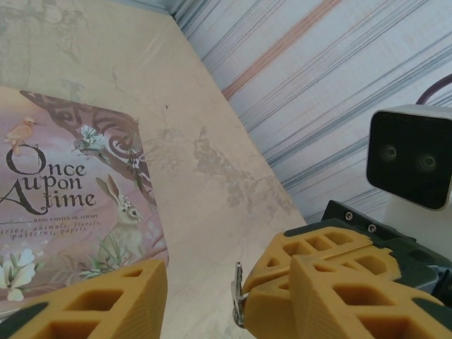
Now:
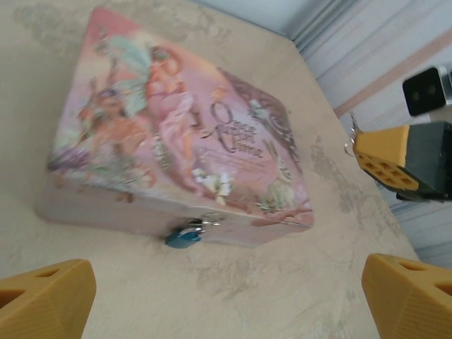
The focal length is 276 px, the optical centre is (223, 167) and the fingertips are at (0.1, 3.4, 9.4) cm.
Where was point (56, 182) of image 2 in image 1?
out of view
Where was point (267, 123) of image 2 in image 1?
[105, 153]
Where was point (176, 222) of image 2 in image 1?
out of view
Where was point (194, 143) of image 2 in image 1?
out of view
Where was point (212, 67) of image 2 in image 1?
[14, 92]
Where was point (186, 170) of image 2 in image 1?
out of view
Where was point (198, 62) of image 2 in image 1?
out of view
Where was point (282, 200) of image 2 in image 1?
[122, 252]
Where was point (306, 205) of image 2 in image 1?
[159, 244]
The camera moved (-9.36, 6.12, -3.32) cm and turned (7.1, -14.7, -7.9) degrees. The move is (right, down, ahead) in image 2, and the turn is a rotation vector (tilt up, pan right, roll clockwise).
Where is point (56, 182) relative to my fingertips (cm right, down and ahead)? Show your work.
Match in image 1: out of view, so can't triangulate
Estimated depth ≈ 16.3 cm
Right of the camera = (x − centre x) × depth ÷ focal length = (56 − 223) × 16.3 ÷ 276 = -9.9 cm
Down from the camera = (y − centre y) × depth ÷ focal length = (182 − 167) × 16.3 ÷ 276 = 0.9 cm
From the fingertips = (right, down, depth) − fingertips = (-9.9, 0.9, 16.3) − (0.1, 3.4, 9.4) = (-10.0, -2.5, 6.9) cm
Would the fingertips close on that exact spot? no
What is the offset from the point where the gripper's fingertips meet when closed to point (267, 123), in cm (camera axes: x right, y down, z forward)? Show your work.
Match in image 1: (105, 153)
Lens distortion: small
With the camera's turn undone = (105, 153) rotated by (-7.1, 14.7, 7.9) degrees = (182, 177)
Parallax in x = 182 − 267 = -85 px
Pixels from centre = 182 − 223 = -41 px
Depth = (focal length × move right − pixels from centre × move ahead) ÷ parallax = (276 × (-9.36) − (-41) × (-3.32)) ÷ (-85) = (-2583.36 − 136.12) ÷ (-85) = -2719.48 ÷ (-85) = 32.0 cm
Right of the camera = (x − centre x) × depth ÷ focal length = (267 − 223) × 32.0 ÷ 276 = 5.1 cm
Down from the camera = (y − centre y) × depth ÷ focal length = (123 − 167) × 32.0 ÷ 276 = -5.1 cm
From the fingertips = (right, down, depth) − fingertips = (5.1, -5.1, 32.0) − (0.1, 3.4, 9.4) = (5.0, -8.5, 22.6) cm
Would the fingertips close on that exact spot? no
